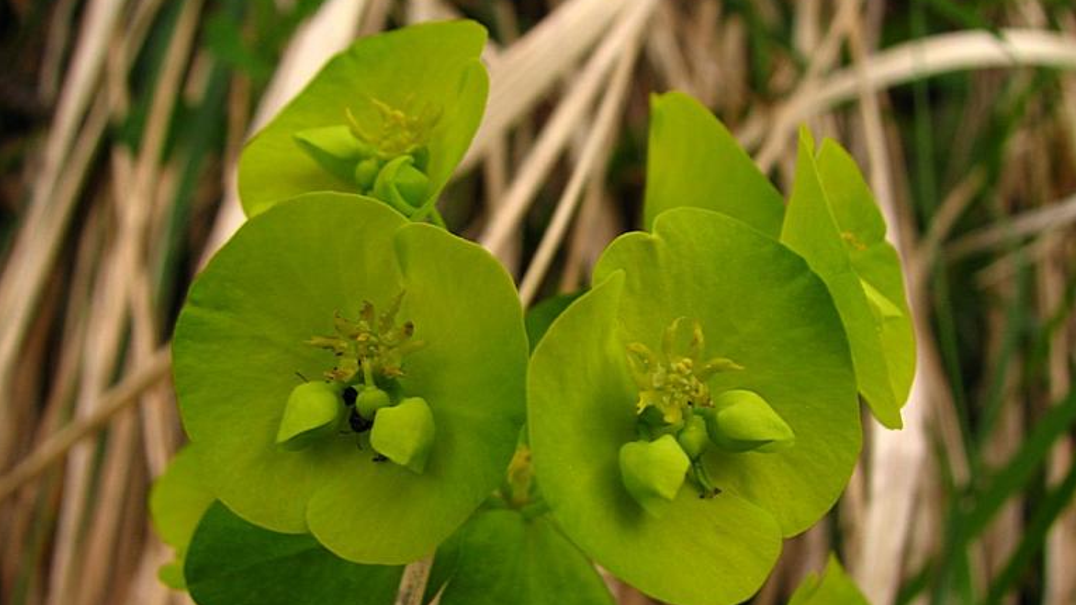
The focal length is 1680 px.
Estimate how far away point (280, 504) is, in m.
0.09
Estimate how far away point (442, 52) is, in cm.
9.9
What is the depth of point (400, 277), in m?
0.09
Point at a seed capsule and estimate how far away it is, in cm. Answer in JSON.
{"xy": [747, 424], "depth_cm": 8.5}
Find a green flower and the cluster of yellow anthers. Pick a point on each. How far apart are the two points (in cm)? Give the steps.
Green flower: pixel (668, 397), depth: about 8.7 cm
Cluster of yellow anthers: pixel (674, 374), depth: about 8.7 cm
Offset across the image: about 0.1 cm
Depth offset = 8.7 - 8.7 = 0.0 cm
Distance = sqrt(offset across the image^2 + depth offset^2) = sqrt(0.1^2 + 0.0^2) = 0.1 cm
